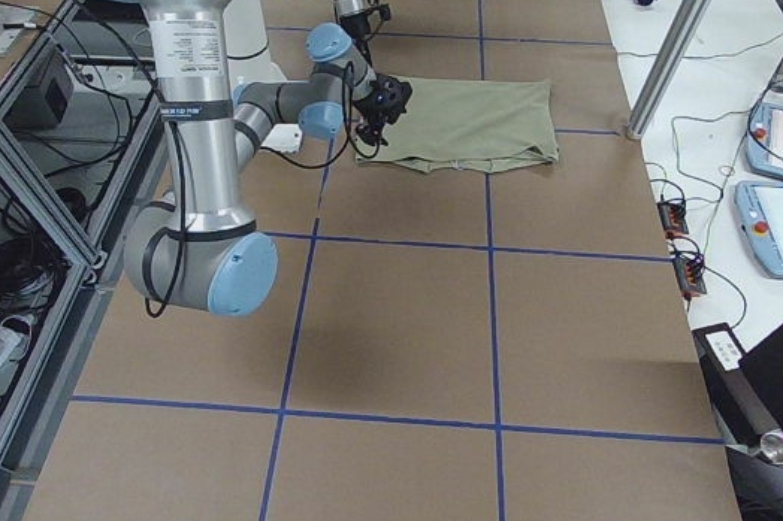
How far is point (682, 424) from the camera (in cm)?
100.3
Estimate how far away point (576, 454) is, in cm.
97.7
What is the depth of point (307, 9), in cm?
177.5
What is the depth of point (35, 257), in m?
2.024
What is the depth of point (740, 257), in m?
1.350
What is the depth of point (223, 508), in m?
0.924
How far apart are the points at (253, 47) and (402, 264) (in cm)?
60.3
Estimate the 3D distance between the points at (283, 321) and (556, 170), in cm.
76.6
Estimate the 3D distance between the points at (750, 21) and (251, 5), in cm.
176.1
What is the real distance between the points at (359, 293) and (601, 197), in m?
0.634
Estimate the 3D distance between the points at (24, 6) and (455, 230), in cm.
162.9
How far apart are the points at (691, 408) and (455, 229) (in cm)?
58.7
